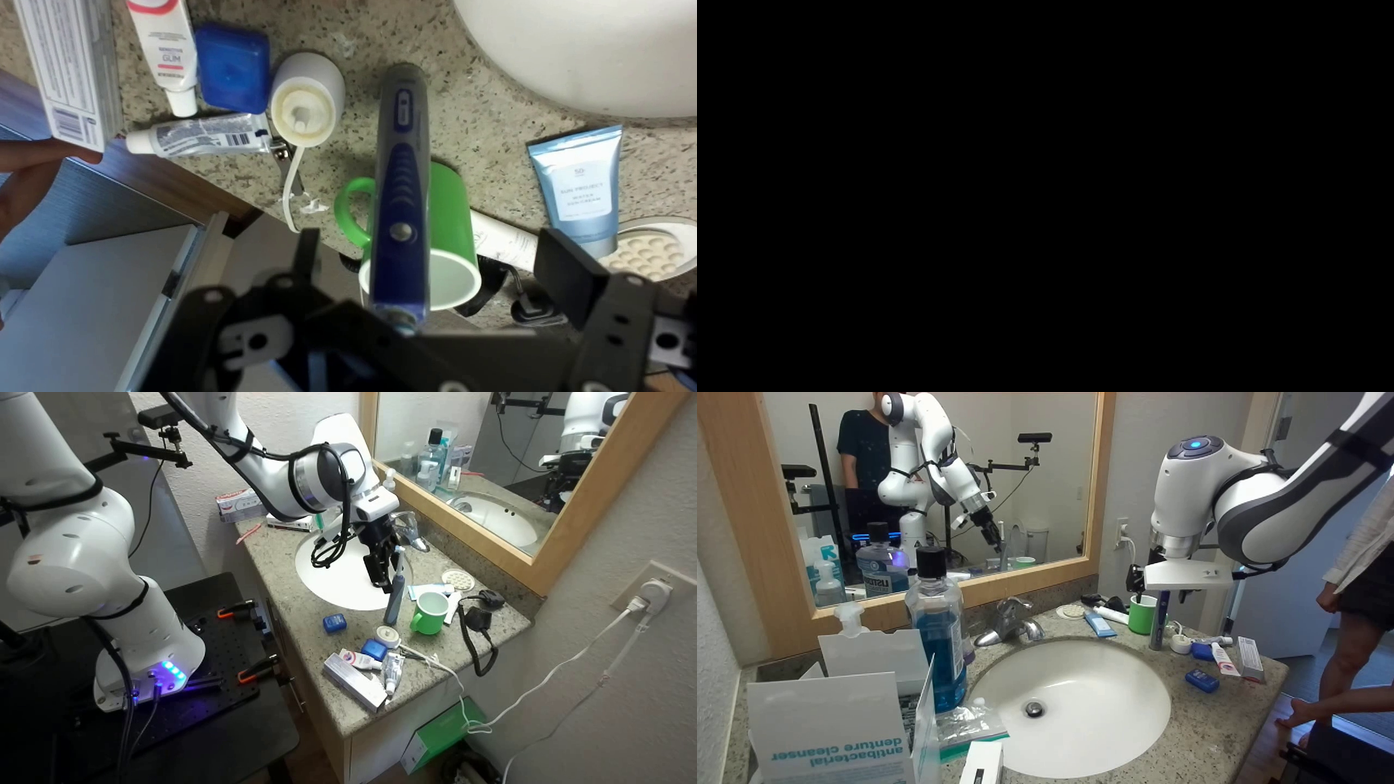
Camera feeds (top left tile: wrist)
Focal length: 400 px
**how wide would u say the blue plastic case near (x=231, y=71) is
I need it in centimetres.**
It measures about 4.2 cm.

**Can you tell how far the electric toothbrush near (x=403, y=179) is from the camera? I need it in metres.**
The depth is 0.180 m.

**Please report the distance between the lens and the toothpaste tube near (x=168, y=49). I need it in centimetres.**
Close to 23.6 cm.

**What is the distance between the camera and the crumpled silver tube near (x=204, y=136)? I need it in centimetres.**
The depth is 28.4 cm.

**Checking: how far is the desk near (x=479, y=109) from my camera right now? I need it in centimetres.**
Around 25.8 cm.

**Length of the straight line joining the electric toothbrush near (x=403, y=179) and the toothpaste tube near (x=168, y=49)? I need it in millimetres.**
About 163 mm.

